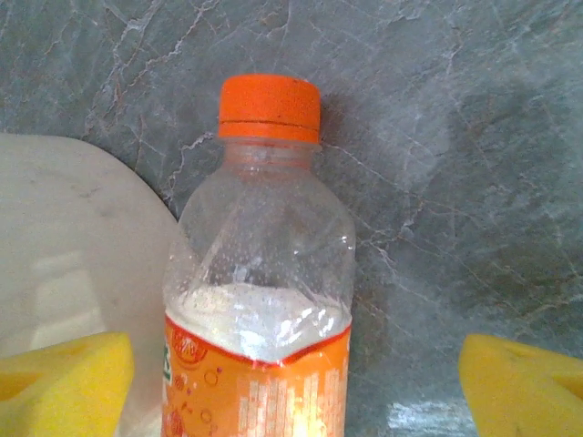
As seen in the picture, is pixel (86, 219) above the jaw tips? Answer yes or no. Yes
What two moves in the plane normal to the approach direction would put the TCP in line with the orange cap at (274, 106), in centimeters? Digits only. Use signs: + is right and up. (-0.6, 5.7)
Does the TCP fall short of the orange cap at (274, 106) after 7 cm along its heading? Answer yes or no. No
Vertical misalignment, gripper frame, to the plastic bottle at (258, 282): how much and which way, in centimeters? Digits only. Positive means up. 1.6
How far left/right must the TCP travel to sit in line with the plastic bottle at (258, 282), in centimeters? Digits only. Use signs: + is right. -1.0
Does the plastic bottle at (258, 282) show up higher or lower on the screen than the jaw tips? Higher
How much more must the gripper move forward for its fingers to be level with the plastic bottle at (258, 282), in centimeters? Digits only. 0.7
